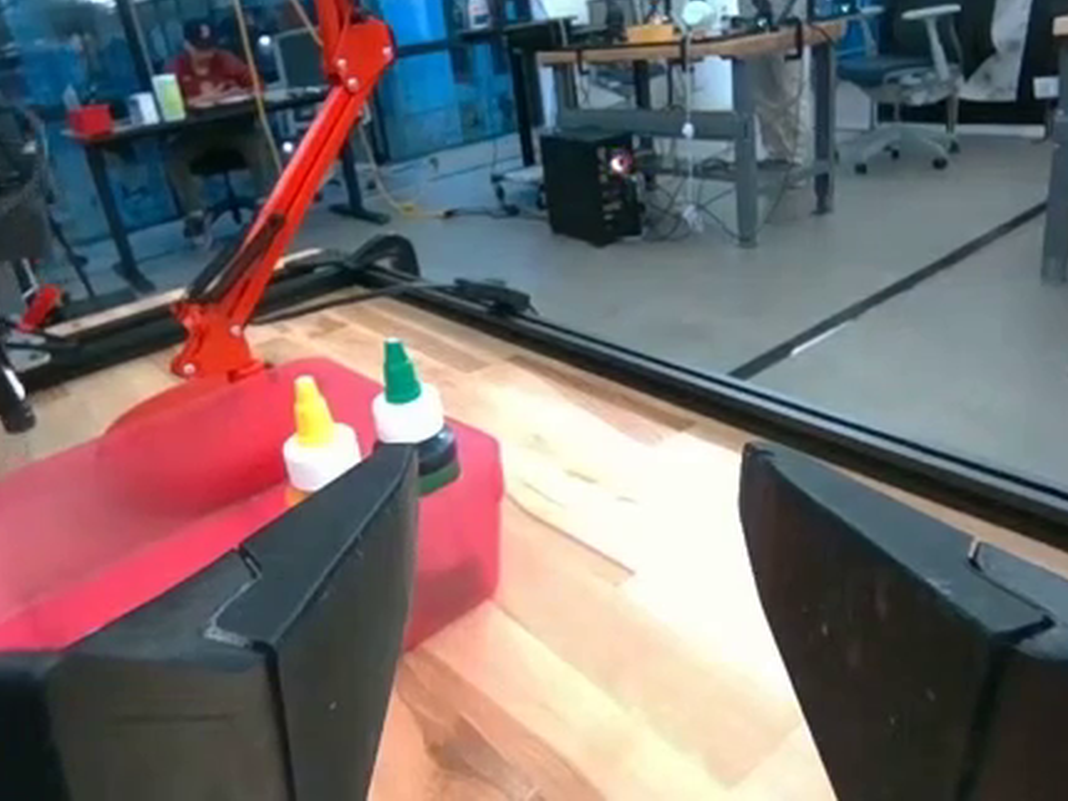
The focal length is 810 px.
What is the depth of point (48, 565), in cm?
39.5
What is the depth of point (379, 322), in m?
0.700
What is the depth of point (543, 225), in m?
4.024
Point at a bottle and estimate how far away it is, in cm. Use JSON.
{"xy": [319, 449], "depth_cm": 29.8}
